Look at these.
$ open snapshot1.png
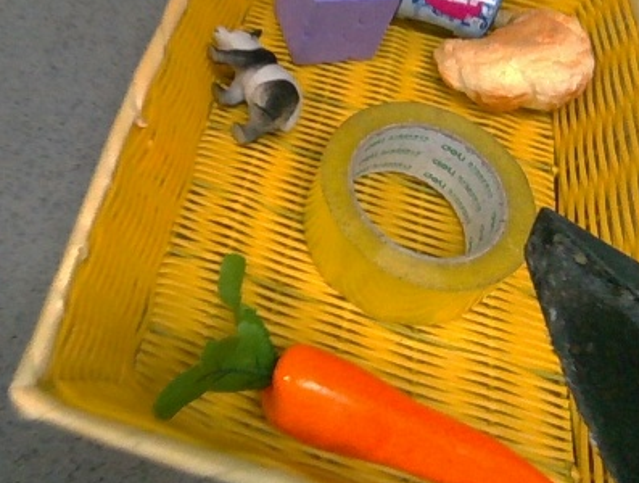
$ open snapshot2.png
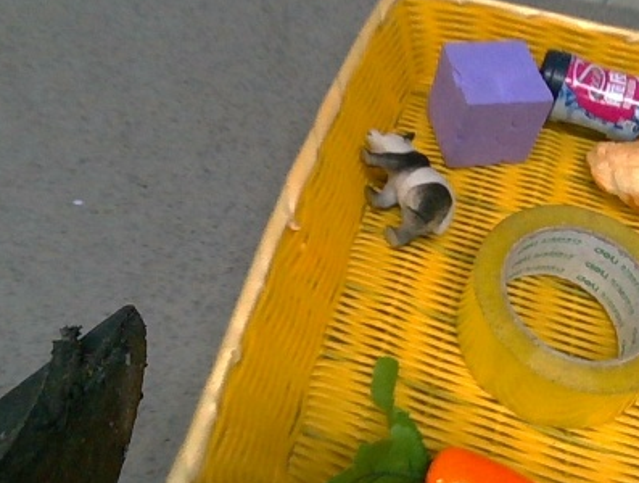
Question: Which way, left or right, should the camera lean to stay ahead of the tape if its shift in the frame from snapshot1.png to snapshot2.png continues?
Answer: right

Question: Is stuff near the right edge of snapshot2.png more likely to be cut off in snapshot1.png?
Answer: no

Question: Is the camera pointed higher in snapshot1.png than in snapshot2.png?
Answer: no

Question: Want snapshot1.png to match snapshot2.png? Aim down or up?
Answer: up

